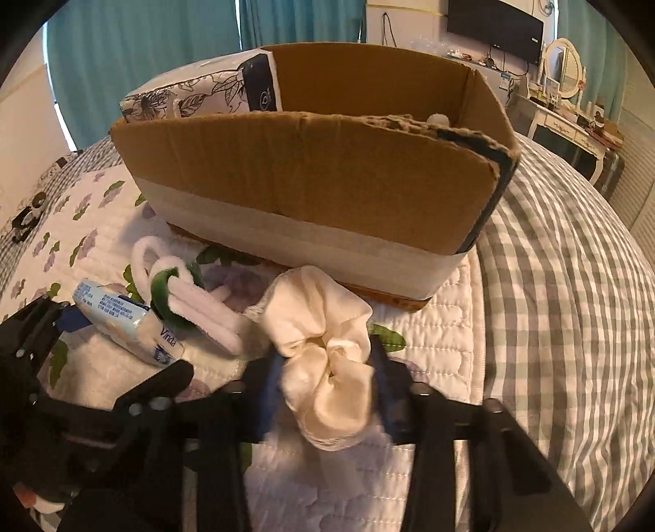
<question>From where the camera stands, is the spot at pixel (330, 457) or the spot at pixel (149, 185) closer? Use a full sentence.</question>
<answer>Comparing how far the spot at pixel (330, 457) and the spot at pixel (149, 185) are from the camera, the nearer is the spot at pixel (330, 457).</answer>
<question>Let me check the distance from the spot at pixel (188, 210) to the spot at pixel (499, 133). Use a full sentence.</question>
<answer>Taking depth into account, the spot at pixel (188, 210) and the spot at pixel (499, 133) are 159 millimetres apart.</answer>
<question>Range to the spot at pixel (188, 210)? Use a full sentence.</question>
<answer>Looking through the camera, the spot at pixel (188, 210) is about 128 millimetres away.</answer>
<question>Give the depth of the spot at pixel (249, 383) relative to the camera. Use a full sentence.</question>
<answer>The spot at pixel (249, 383) is at a depth of 81 millimetres.</answer>
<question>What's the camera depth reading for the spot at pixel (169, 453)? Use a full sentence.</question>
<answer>The z-distance from the camera to the spot at pixel (169, 453) is 46 millimetres.</answer>
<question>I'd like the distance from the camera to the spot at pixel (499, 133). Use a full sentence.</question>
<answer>From where the picture was taken, the spot at pixel (499, 133) is about 68 millimetres away.</answer>
